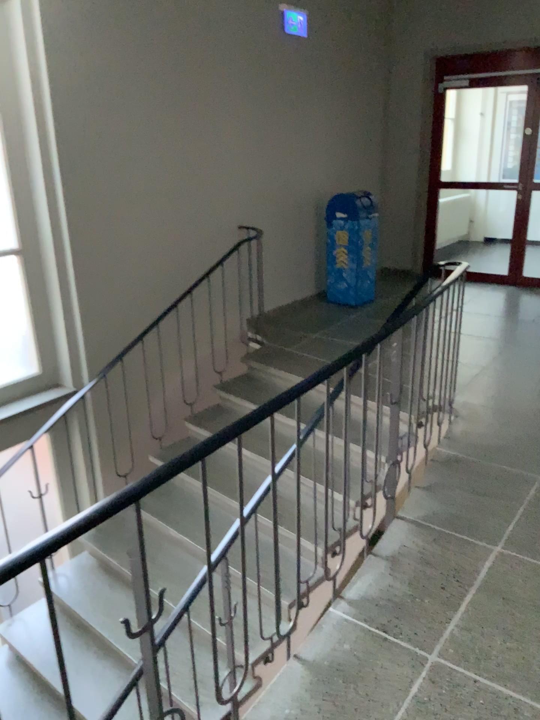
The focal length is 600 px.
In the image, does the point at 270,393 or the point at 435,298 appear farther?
the point at 270,393

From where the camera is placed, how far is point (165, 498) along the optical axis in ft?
12.7

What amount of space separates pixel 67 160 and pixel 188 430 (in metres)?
2.02

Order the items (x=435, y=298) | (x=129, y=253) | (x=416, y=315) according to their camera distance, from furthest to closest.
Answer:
(x=129, y=253), (x=435, y=298), (x=416, y=315)

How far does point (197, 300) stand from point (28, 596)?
2.41 meters

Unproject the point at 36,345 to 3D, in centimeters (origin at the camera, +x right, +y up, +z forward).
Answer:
(-157, 4, 405)

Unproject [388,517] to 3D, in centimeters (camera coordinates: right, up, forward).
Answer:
(52, -73, 264)

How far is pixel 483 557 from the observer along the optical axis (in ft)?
7.76

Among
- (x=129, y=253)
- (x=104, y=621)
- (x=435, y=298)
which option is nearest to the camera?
(x=435, y=298)

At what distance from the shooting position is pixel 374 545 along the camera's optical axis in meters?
2.45

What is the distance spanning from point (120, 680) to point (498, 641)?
2178mm

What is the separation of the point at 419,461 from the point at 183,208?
9.01ft

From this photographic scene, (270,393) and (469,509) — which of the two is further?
(270,393)

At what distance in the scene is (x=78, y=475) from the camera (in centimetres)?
442

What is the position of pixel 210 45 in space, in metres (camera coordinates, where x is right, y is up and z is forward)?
(-0.44, 2.33, 4.57)

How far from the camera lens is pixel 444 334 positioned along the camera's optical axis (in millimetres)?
3234

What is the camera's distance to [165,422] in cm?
453

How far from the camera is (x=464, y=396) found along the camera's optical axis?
13.0 feet

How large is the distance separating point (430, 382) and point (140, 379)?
2261 millimetres

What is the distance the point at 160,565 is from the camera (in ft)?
11.2

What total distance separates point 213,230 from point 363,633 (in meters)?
3.61

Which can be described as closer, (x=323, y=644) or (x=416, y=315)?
(x=323, y=644)

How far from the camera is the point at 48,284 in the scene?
397 cm
